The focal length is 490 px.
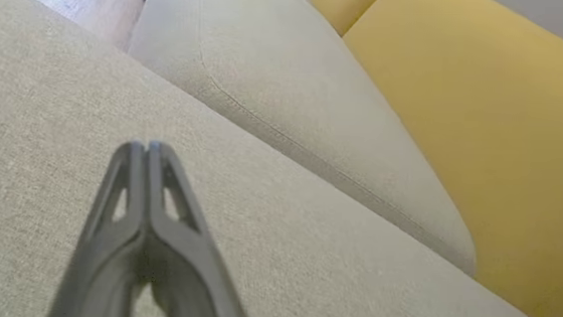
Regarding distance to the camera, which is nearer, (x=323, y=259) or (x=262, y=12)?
(x=323, y=259)

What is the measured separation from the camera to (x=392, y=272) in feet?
1.38

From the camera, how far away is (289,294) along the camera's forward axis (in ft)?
0.95

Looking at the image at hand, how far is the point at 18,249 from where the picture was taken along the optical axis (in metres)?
0.18

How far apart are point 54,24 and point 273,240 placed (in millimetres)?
225

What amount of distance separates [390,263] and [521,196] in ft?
1.85

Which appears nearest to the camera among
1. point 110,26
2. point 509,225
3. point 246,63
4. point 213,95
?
point 213,95

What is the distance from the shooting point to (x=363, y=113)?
0.88 meters

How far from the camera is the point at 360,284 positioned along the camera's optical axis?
0.36m

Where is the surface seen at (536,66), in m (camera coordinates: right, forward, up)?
(0.468, 1.070, 0.177)

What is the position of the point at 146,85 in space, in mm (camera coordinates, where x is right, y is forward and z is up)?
(-103, 371, 57)

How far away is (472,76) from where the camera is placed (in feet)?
3.81

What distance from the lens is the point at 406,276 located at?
1.436ft

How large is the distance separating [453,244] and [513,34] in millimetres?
586

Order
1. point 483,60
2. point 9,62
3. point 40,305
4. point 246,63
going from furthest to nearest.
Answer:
point 483,60, point 246,63, point 9,62, point 40,305

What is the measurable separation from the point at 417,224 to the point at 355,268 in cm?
40.7

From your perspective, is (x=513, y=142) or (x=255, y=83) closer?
(x=255, y=83)

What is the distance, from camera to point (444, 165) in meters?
1.07

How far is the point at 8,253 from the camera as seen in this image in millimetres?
173

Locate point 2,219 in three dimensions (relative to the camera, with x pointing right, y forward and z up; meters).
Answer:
(-0.111, 0.180, -0.026)

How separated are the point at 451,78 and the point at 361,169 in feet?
1.91

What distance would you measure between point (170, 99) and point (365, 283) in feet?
0.63

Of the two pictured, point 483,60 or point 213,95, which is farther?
point 483,60
